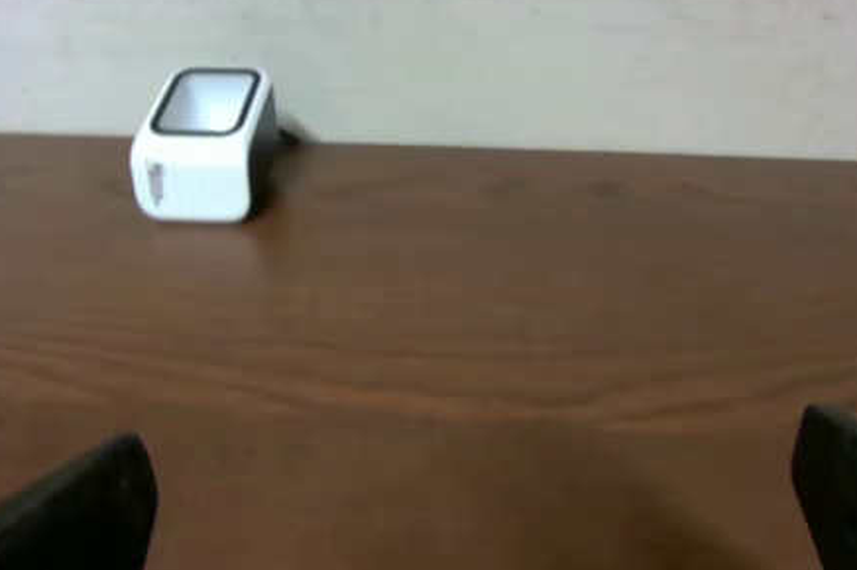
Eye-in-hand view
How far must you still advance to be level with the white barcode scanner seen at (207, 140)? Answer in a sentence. Measured along the approach axis, the fingertips are short of the white barcode scanner seen at (207, 140) by 14.9in.
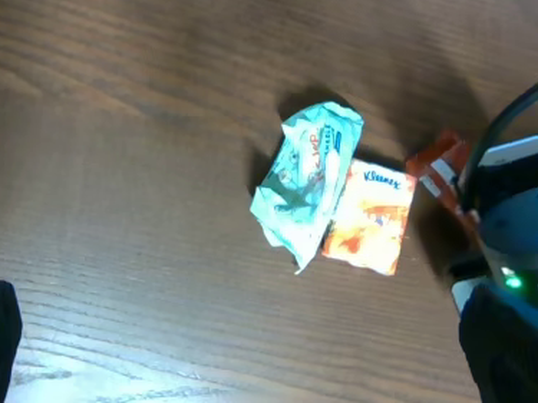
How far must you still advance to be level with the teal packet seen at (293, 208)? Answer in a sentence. Measured along the approach axis, the fingertips are short of the teal packet seen at (293, 208) by 7.4in.
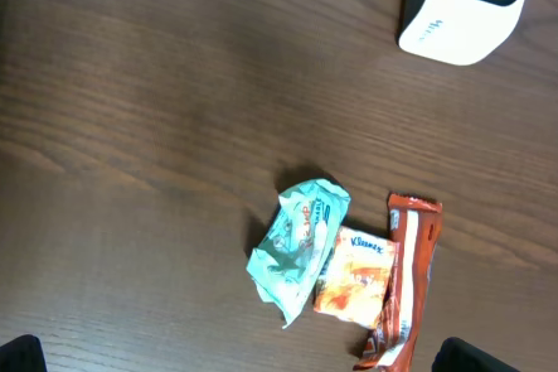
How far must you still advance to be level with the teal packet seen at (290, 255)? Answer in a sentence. Measured along the approach axis, the fingertips are short of the teal packet seen at (290, 255) by 7.9in.
